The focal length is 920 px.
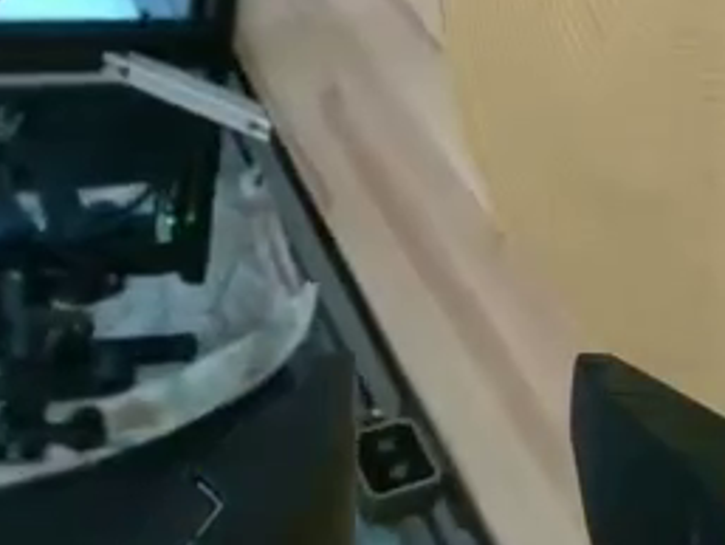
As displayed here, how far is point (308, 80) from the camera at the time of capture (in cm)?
63.0

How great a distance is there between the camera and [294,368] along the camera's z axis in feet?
10.62

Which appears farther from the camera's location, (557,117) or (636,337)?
(557,117)

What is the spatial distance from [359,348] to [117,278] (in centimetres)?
38.9

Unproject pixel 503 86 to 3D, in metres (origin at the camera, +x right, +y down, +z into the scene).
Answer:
(0.064, -0.084, 0.410)

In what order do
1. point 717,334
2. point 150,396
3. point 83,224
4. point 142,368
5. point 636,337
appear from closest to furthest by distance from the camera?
point 717,334 → point 636,337 → point 142,368 → point 83,224 → point 150,396

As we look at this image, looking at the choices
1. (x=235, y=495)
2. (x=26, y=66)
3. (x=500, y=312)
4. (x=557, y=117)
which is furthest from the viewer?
(x=26, y=66)

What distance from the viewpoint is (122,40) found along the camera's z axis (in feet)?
2.42

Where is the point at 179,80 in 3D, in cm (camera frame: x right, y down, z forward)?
(-14.5, -15.2, 73.1)

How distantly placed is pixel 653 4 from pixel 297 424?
0.28m

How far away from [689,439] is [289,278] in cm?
335.7

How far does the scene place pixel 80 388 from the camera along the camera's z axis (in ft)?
2.52

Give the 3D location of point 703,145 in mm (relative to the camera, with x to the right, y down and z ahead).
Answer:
(114, -42, 302)

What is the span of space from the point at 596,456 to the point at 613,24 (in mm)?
271

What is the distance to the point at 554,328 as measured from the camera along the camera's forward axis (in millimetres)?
397

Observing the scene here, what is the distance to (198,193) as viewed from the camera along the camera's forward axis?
901 mm

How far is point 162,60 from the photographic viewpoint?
0.76 meters

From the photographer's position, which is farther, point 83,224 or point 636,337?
point 83,224

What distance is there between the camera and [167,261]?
0.93 meters

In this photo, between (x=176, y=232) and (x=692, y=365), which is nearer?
(x=692, y=365)

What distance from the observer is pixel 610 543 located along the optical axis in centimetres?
9.5

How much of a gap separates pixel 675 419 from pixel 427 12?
407 mm

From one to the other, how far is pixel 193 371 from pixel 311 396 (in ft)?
9.93
